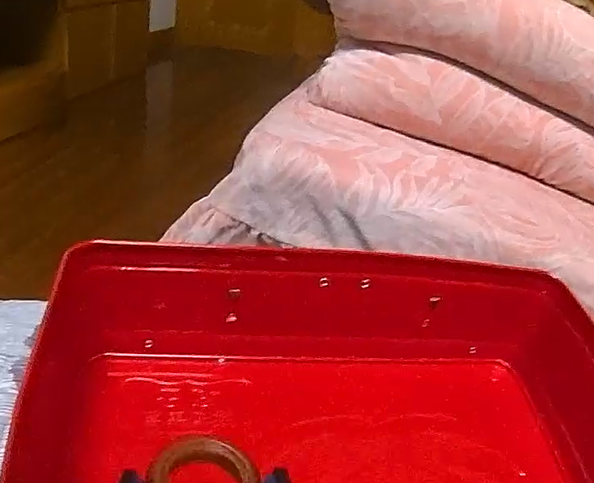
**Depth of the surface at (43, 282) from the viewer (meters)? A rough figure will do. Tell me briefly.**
The camera is 1.01m from the surface at (43, 282).

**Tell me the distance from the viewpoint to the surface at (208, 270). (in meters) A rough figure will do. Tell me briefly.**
About 0.22m.

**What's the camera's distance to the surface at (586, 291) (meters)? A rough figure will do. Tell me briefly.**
Depth: 0.60m.

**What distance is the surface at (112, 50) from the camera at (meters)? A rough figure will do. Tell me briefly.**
It's about 2.20m away.

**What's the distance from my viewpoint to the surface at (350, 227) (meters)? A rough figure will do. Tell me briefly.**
Approximately 0.64m.

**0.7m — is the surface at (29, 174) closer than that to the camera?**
no

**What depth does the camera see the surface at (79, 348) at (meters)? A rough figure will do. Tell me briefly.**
Somewhere near 0.19m.

